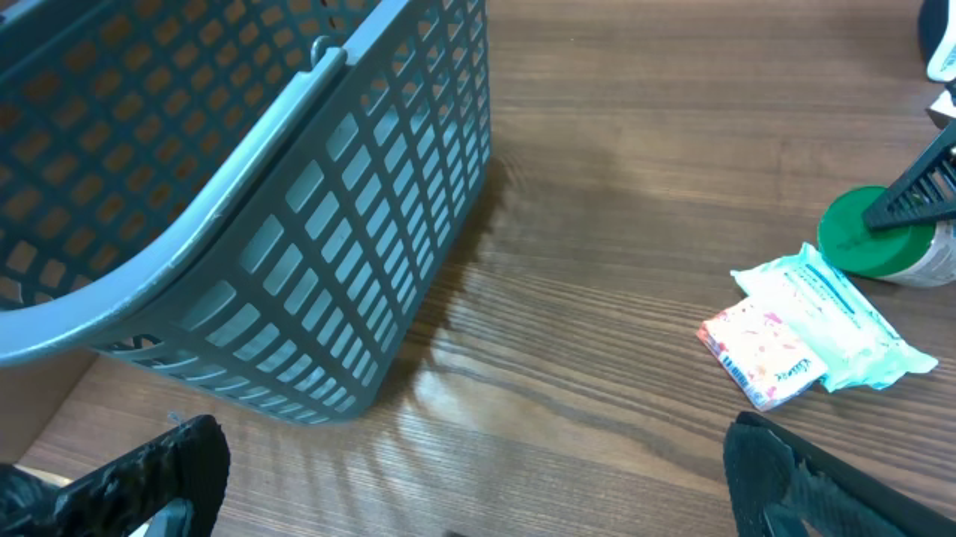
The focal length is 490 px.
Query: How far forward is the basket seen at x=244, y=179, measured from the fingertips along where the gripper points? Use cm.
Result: 10.4 cm
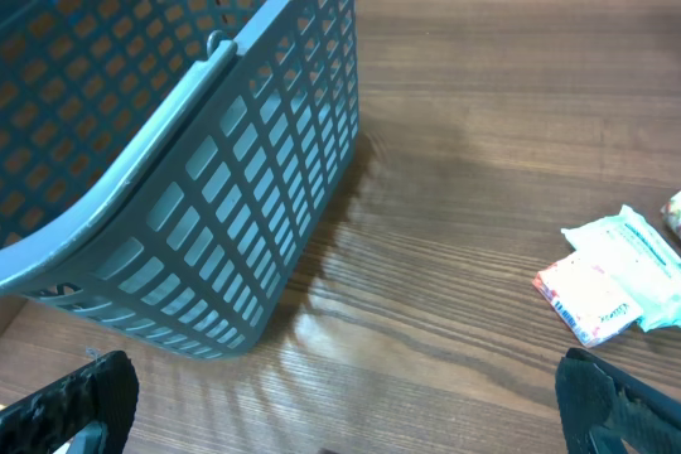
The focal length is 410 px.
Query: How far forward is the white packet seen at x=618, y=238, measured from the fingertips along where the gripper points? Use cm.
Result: 26.8 cm
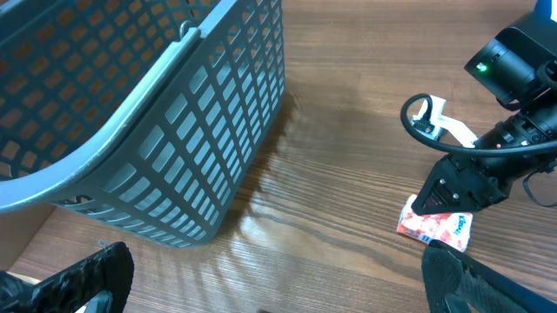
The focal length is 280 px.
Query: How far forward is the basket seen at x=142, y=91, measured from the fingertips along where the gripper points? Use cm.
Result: 11.1 cm
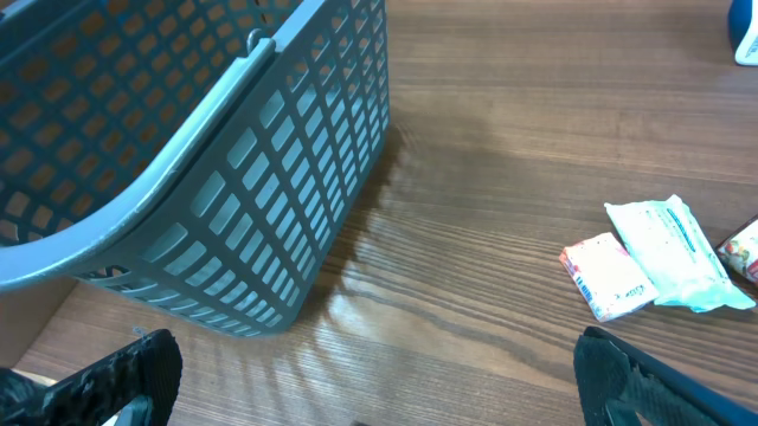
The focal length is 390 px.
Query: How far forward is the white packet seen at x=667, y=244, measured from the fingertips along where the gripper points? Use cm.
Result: 24.3 cm
